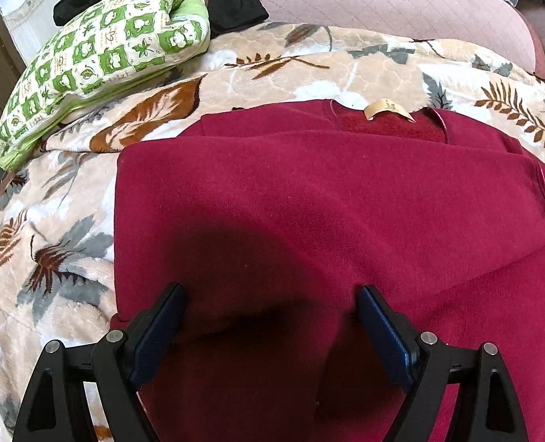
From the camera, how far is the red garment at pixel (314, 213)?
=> About 12.0 centimeters.
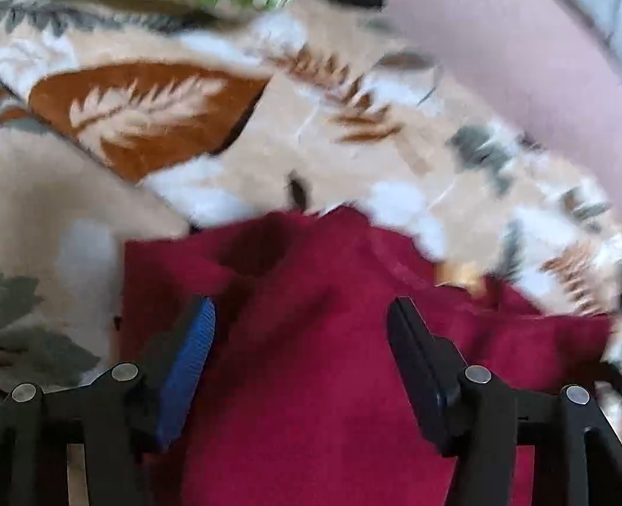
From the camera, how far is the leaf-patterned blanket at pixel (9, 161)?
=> About 15.6 centimeters.
